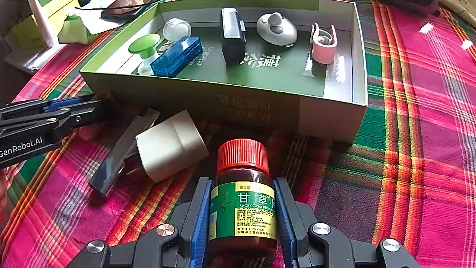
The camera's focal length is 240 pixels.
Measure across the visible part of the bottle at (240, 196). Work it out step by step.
Actual size ≈ 2.9 cm
Endpoints: (210, 196), (273, 198)
Size in pixels = √((273 − 210)² + (198 − 196)²) = 63 px
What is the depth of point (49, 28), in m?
0.370
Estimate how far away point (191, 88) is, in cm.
14.8
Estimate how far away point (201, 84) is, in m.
0.141
